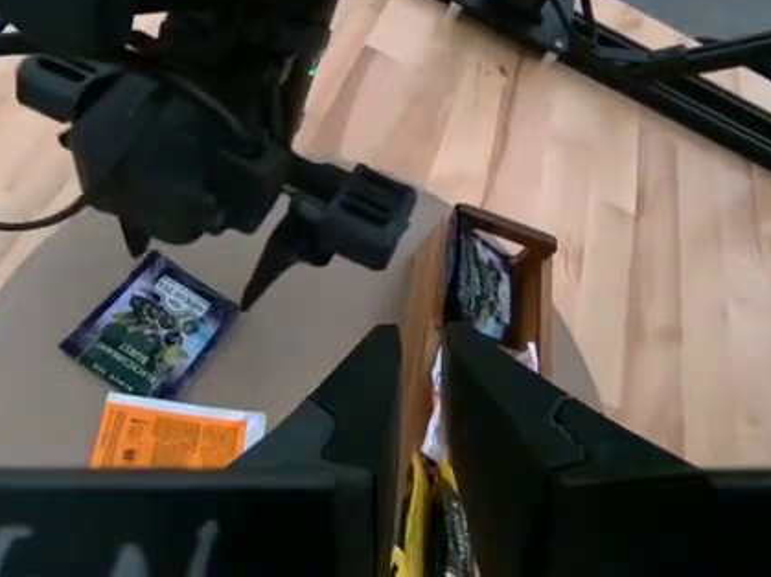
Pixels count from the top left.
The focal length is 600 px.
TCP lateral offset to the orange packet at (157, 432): left 0.117 meters
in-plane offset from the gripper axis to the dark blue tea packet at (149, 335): left 0.130 meters; down 0.098 meters
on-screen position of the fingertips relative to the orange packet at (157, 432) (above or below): above
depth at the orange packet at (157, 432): 0.298 meters
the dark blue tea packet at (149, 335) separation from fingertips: 0.251 meters
